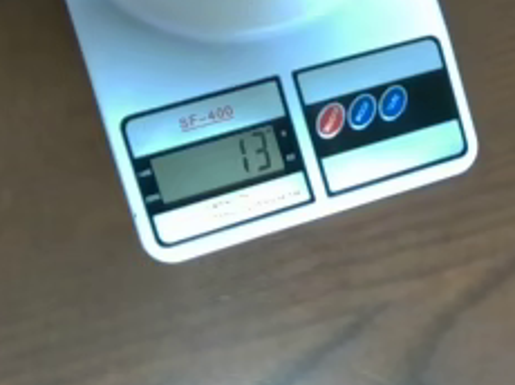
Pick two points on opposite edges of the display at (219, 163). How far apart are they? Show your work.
Actual size ≈ 5.0 cm
Edge pixels: (158, 181), (276, 147)
Size in pixels = √((276 - 158)² + (181 - 147)²) = 123 px
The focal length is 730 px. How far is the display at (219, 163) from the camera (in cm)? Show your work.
Depth = focal length × actual size / size in pixels = 730 × 5.0 / 123 = 29.7 cm
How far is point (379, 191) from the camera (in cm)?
31.9
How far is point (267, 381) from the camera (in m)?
0.32
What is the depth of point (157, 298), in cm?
31.0
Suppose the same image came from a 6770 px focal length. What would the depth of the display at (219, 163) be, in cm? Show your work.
Depth = focal length × actual size / size in pixels = 6770 × 5.0 / 123 = 275.2 cm
